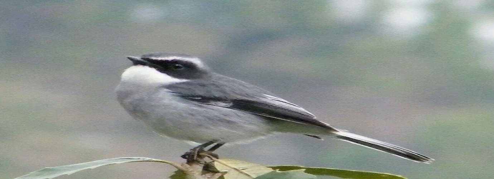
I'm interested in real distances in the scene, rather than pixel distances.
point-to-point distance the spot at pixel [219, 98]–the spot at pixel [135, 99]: 4 centimeters
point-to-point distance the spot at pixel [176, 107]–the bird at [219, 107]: 2 centimeters
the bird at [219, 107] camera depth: 38 centimeters
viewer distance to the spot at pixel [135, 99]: 36 centimeters
